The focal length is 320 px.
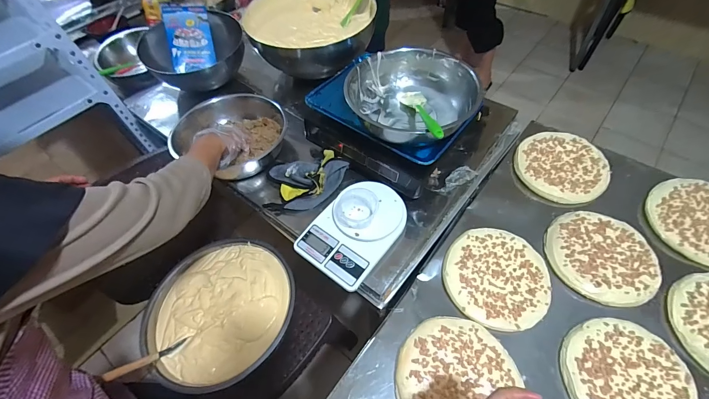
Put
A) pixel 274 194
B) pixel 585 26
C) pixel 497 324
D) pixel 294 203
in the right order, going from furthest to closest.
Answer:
pixel 585 26 > pixel 274 194 > pixel 294 203 > pixel 497 324

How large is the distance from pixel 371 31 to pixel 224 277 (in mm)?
758

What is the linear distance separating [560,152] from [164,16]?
109.5 centimetres

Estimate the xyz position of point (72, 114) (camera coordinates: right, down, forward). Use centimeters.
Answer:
(-81.1, -24.4, 93.4)

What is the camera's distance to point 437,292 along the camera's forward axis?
25.55 inches

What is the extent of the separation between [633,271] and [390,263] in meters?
0.464

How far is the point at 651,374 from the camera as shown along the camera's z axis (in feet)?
1.742

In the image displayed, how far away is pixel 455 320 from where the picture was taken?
0.584 metres

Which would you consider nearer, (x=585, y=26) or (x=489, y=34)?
(x=489, y=34)

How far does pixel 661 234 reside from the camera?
2.195 feet

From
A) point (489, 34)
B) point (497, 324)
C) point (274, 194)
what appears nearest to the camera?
point (497, 324)

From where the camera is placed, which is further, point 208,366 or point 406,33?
point 406,33

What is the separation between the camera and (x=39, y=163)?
5.880 ft

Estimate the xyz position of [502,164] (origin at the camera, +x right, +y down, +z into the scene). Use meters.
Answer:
(0.366, -0.086, 0.806)

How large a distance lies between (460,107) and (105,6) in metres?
1.520

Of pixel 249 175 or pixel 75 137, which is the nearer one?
pixel 249 175

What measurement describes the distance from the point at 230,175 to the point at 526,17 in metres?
2.335

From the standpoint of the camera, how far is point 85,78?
0.923m

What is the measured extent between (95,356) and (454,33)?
2423mm

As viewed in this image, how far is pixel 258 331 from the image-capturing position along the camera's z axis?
2.553ft

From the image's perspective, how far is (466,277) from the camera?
634mm

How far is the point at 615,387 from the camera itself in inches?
20.68

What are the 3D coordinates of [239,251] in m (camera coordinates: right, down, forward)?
(-0.323, 0.147, 0.912)
